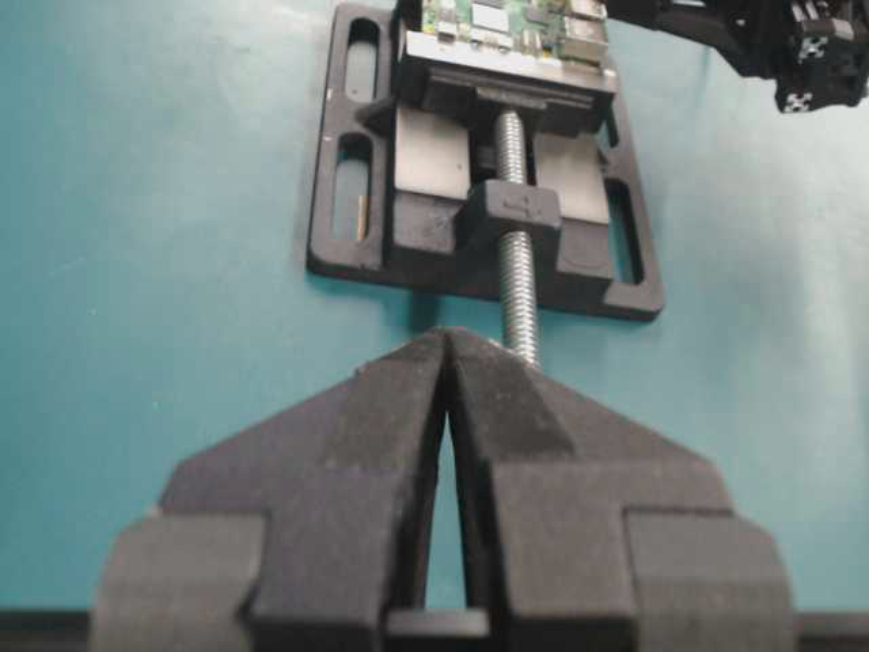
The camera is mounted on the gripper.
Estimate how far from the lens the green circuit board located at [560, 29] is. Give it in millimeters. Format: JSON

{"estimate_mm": 422}

